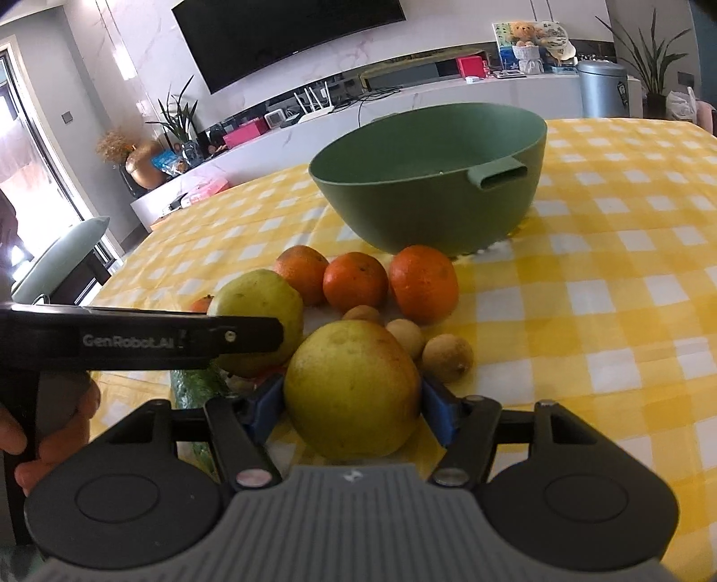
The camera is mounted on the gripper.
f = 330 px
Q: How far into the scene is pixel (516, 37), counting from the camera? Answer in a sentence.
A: In this image, the depth of pixel (516, 37) is roughly 45.5 inches.
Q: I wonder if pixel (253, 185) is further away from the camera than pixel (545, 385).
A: Yep
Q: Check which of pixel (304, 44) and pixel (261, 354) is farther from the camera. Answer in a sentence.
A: In this photo, of pixel (304, 44) and pixel (261, 354), the more distant one is pixel (304, 44).
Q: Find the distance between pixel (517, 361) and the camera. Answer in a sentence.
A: Pixel (517, 361) sits 6.4 inches from the camera.
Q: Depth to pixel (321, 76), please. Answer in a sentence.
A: Pixel (321, 76) is at a depth of 62.4 inches.
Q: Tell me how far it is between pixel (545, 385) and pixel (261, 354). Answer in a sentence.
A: As the crow flies, pixel (545, 385) to pixel (261, 354) is 6.1 inches.
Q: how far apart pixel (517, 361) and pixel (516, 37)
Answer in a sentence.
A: Pixel (516, 37) lies at a distance from pixel (517, 361) of about 72.8 inches.
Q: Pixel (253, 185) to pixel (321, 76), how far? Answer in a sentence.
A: Pixel (321, 76) lies at a distance from pixel (253, 185) of about 57.9 inches.
